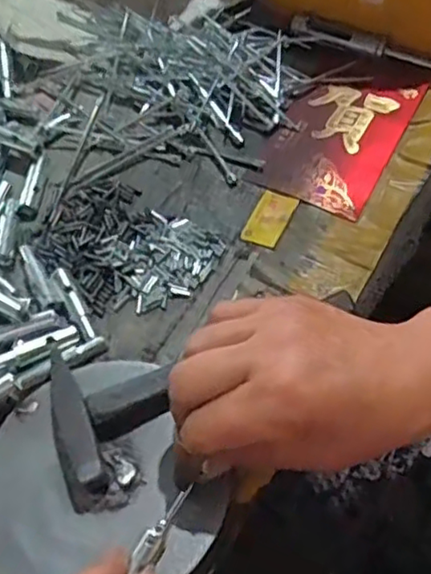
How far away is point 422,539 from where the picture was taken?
0.42 m

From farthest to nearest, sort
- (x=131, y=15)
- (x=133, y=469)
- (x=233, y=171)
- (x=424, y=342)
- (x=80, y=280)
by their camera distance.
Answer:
(x=131, y=15)
(x=233, y=171)
(x=80, y=280)
(x=133, y=469)
(x=424, y=342)

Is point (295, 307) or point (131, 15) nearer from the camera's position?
point (295, 307)

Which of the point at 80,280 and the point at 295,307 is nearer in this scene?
the point at 295,307

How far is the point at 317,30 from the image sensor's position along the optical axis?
1.641 feet

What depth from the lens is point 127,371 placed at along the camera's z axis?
0.36m

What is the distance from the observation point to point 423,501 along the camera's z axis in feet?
1.35

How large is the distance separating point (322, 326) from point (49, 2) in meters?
0.42

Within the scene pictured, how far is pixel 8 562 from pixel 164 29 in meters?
0.39

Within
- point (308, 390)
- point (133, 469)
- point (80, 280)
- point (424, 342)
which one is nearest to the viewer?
point (308, 390)

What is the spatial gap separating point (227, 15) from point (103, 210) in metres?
0.21

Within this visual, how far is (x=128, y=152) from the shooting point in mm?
465

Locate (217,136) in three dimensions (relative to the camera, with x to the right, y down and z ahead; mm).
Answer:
(3, -109, 461)

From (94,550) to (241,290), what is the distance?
164 mm

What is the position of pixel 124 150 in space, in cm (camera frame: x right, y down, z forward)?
(-6.3, -9.8, 46.7)

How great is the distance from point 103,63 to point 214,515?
35.5 centimetres

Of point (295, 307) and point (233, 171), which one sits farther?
point (233, 171)

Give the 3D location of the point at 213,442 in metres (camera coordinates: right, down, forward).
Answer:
(0.001, 0.068, 0.282)

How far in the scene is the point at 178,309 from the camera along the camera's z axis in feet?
1.30

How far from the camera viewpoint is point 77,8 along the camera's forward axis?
1.819 ft

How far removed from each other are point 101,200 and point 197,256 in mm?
82

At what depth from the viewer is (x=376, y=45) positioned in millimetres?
491

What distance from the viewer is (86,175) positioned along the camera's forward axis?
457 millimetres
